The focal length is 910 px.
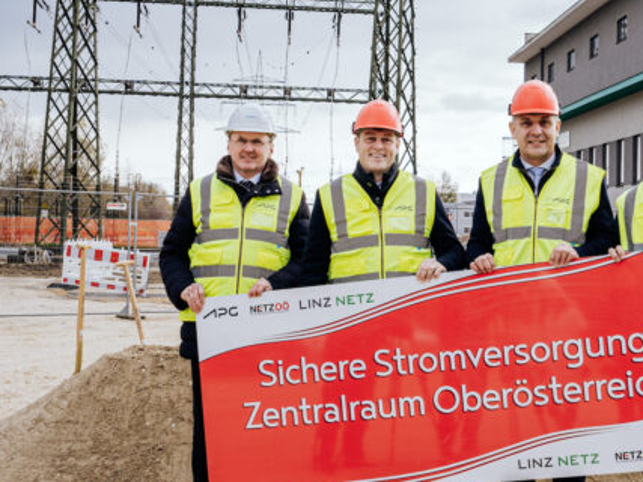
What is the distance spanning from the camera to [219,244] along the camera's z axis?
5018 mm

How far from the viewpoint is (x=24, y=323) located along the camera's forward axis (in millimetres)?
17250

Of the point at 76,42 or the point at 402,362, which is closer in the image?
the point at 402,362

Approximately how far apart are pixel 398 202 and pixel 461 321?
0.70m

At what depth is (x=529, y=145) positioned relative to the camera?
4.38 meters

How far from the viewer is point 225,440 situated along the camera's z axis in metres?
4.90

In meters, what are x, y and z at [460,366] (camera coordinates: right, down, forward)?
(0.71, 0.64, 4.62)

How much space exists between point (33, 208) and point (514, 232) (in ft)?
69.8

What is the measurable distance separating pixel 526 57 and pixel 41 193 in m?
31.9

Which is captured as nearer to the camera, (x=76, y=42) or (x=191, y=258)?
(x=191, y=258)

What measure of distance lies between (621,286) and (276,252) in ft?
6.05

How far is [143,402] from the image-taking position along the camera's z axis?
6546 millimetres

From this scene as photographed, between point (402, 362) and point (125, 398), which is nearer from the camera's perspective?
point (402, 362)

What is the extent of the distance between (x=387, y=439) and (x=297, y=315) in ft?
2.59

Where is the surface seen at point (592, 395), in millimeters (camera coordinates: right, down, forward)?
(1349, 775, 4399)

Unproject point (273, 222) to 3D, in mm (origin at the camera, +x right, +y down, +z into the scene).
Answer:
(-240, -104, 5009)

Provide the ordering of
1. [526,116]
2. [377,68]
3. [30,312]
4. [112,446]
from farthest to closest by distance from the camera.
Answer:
[377,68], [30,312], [112,446], [526,116]

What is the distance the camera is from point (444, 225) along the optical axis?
15.7ft

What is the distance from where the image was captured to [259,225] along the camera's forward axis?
4995mm

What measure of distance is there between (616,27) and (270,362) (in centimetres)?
3193

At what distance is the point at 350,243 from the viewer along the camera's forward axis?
15.8 ft

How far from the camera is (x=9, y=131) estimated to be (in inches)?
2292

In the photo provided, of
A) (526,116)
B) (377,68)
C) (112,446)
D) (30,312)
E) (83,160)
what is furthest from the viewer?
(83,160)
